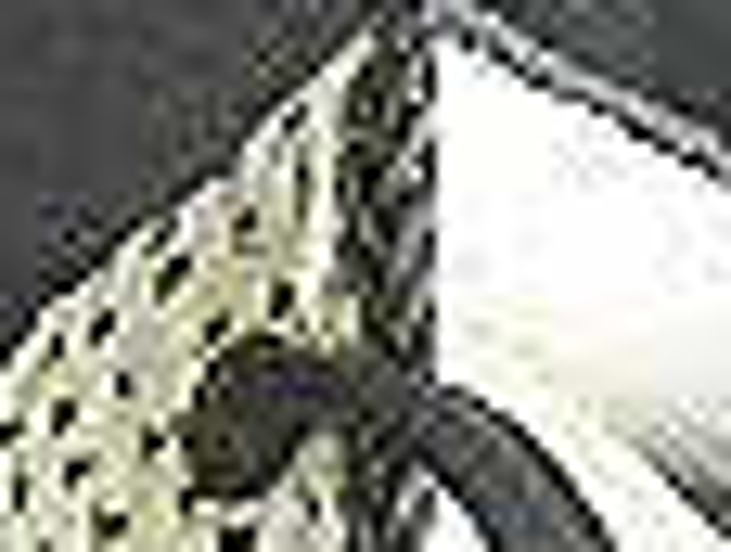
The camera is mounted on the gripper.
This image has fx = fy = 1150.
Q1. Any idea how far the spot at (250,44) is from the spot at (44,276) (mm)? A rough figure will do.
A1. 300

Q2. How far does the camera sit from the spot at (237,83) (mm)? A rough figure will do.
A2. 1026

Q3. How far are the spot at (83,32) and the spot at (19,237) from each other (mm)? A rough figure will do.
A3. 184

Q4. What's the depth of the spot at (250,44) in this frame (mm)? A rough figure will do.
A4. 1044

